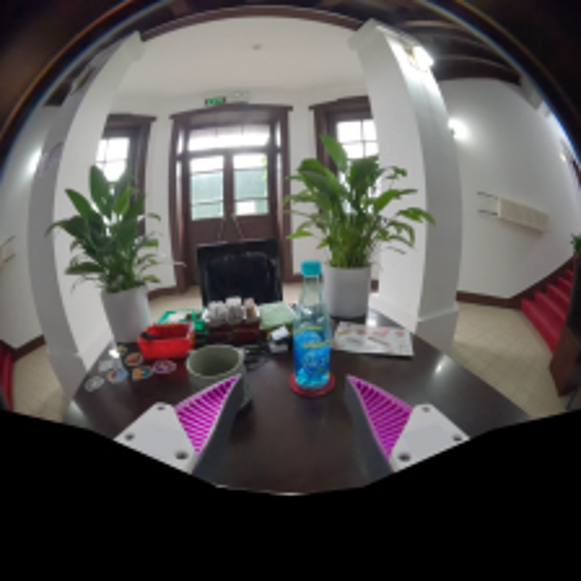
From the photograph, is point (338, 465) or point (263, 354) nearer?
point (338, 465)

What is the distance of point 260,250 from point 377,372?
3.039ft

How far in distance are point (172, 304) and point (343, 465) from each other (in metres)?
3.25

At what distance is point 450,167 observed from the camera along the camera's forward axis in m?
1.02

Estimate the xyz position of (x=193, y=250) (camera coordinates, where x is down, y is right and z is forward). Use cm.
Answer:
(-66.1, -167.6, 356.0)

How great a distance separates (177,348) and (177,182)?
3432 millimetres

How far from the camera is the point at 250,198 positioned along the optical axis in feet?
11.43

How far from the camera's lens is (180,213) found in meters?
3.18

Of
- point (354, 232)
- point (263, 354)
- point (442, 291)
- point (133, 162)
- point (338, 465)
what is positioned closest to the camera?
point (338, 465)

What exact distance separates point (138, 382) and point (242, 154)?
375.9 cm

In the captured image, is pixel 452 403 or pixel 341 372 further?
pixel 341 372

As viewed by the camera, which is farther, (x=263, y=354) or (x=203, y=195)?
(x=203, y=195)

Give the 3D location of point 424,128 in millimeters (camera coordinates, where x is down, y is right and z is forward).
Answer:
(-969, 796, 905)

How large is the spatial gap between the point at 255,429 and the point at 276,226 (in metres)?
3.60

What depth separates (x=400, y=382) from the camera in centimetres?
37.8

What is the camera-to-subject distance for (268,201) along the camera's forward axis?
139.81 inches

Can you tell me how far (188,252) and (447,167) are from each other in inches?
146.92

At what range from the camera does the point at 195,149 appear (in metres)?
3.01

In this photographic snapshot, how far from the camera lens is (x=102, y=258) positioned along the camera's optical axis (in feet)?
1.44

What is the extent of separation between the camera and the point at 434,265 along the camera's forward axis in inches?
45.33

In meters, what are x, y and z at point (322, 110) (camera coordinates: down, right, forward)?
(-2.920, 0.505, 2.794)

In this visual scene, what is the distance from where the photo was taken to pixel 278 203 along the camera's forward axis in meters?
3.44

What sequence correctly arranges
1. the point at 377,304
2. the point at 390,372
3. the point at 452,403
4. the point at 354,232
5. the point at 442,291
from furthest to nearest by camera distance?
the point at 377,304
the point at 442,291
the point at 354,232
the point at 390,372
the point at 452,403
